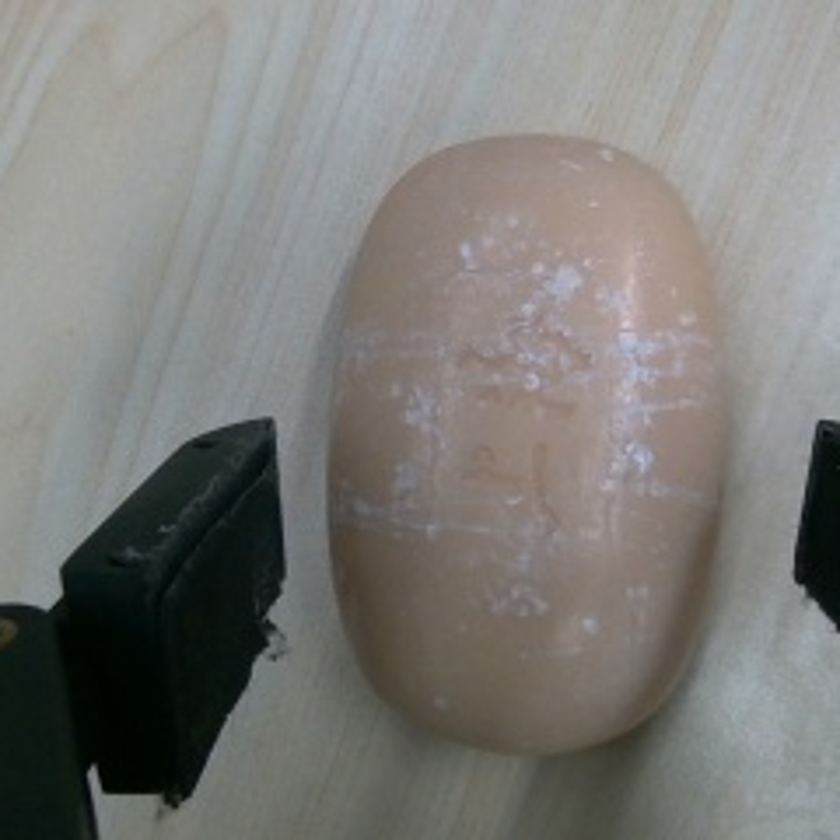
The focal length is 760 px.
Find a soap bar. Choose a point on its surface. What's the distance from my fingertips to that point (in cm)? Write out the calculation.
Where the fingertips would meet: pixel (541, 470), depth: about 11.4 cm
Soap bar: pixel (523, 470), depth: about 10.3 cm
Ahead = object depth - fingertip depth = 10.3 - 11.4 = -1.1 cm
Right of the fingertips: about -0.3 cm
Down from the fingertips: about -0.1 cm
Straight-line distance = sqrt(ahead^2 + right^2 + down^2) = sqrt((-1.1)^2 + (-0.3)^2 + (-0.1)^2) = 1.1 cm
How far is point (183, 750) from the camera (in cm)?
6.9
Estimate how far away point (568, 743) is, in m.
0.107
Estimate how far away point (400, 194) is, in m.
0.116
